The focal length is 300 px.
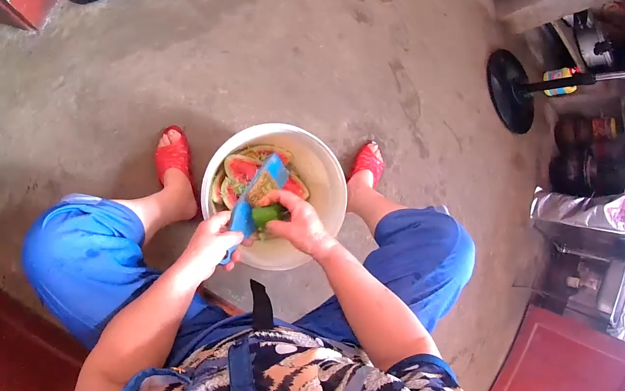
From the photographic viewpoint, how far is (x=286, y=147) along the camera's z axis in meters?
0.729

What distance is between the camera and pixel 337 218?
1.935ft

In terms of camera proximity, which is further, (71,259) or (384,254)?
(384,254)

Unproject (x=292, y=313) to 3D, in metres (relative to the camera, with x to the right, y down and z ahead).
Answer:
(-0.051, 0.339, 0.824)

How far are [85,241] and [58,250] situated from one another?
4.2 cm

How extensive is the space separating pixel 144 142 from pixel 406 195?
781mm

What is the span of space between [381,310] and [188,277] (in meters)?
0.265

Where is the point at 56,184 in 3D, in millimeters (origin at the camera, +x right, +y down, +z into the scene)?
(-681, -34, 596)

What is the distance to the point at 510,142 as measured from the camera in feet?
3.751

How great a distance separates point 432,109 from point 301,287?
72.3 cm

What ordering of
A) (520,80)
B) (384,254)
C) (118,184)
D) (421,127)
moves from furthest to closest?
(520,80) → (421,127) → (118,184) → (384,254)

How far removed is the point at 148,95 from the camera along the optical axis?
65.3cm

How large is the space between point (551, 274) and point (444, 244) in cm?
159.0

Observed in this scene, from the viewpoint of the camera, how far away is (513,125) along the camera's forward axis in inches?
45.09

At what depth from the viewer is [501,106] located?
1.110 metres

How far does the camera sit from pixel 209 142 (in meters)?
0.719

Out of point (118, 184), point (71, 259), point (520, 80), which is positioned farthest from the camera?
point (520, 80)

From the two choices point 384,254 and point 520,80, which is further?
point 520,80

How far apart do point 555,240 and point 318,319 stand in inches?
64.82

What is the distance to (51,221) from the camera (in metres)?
0.280

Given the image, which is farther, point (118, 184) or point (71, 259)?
point (118, 184)

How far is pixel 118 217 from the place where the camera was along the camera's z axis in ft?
1.297

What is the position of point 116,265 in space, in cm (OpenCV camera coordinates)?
(-25.8, 9.3, 33.3)
